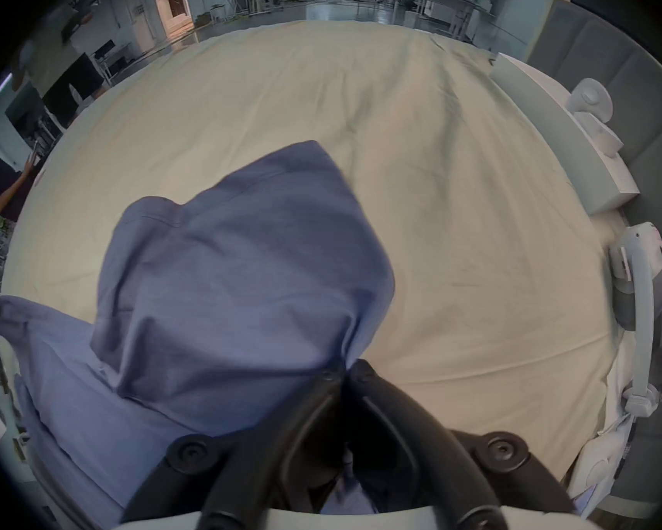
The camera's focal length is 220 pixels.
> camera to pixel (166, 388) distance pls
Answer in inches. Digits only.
4.0
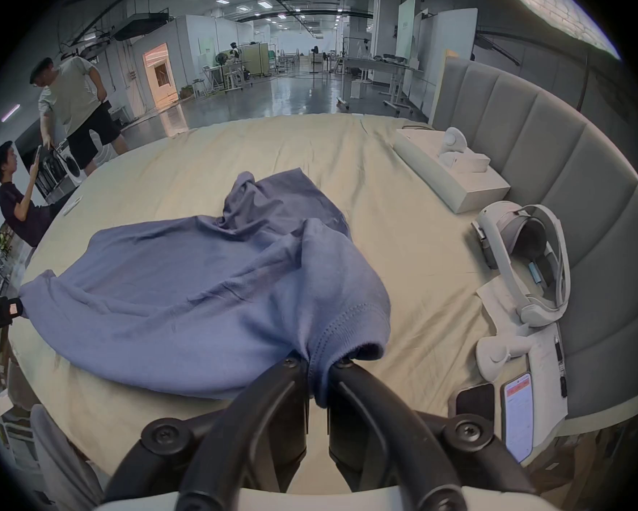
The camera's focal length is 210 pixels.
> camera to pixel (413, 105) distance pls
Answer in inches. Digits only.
111.6
